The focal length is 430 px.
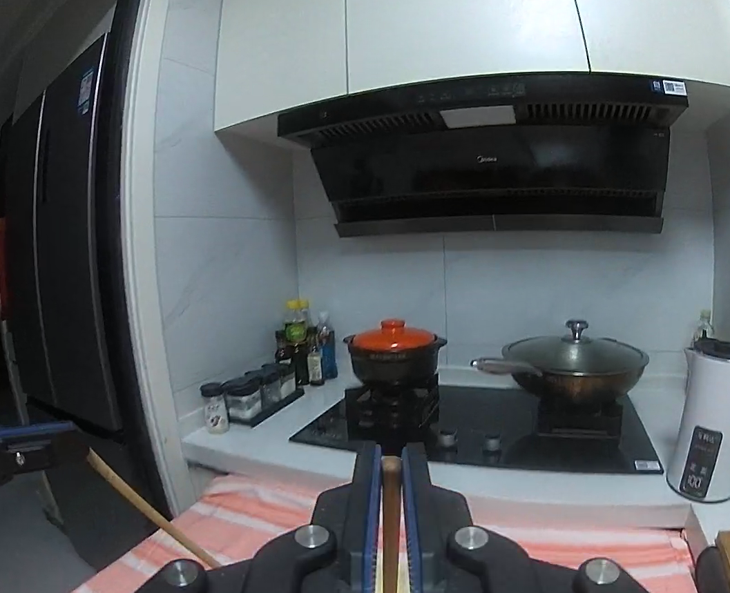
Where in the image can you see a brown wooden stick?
(389, 567)

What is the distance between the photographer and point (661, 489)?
0.514 meters

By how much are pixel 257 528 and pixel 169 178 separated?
0.747 m

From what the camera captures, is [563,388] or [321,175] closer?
[563,388]

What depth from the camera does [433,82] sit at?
772 mm

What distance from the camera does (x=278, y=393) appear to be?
107.9 centimetres

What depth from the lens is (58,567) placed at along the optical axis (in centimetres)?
122.1

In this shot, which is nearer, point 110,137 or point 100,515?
point 110,137

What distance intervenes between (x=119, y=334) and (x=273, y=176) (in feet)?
2.168

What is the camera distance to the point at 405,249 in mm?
1227

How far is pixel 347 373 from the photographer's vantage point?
1.338 meters

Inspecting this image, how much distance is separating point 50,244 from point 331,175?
0.839 metres

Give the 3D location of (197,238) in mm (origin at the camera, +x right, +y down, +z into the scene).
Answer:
(-400, -145, 959)

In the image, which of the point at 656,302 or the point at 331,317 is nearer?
the point at 656,302

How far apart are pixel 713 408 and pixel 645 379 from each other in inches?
23.21

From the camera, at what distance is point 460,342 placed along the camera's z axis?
3.918 ft

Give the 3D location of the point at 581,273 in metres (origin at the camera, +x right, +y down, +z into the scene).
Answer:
(0.575, -0.073, 1.032)

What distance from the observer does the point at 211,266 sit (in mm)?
1000
